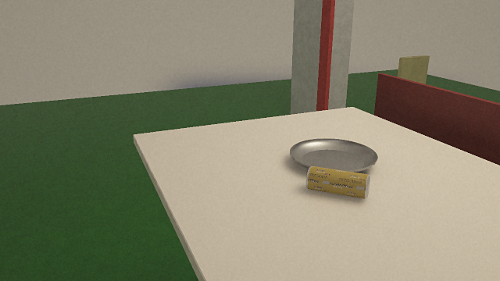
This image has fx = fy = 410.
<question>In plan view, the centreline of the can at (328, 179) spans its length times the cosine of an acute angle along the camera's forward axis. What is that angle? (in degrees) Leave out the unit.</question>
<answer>68</answer>
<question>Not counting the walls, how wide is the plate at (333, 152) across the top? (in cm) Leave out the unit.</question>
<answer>22.2</answer>
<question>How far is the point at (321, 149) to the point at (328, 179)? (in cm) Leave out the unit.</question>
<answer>26.8</answer>
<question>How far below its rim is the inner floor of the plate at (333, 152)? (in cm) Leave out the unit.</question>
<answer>2.2</answer>
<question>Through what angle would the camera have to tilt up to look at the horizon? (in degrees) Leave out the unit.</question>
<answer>20</answer>
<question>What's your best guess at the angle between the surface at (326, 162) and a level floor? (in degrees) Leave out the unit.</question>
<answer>0</answer>
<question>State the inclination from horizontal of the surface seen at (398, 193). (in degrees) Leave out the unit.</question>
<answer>0</answer>
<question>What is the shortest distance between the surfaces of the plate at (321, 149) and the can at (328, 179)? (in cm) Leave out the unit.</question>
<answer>2.5</answer>
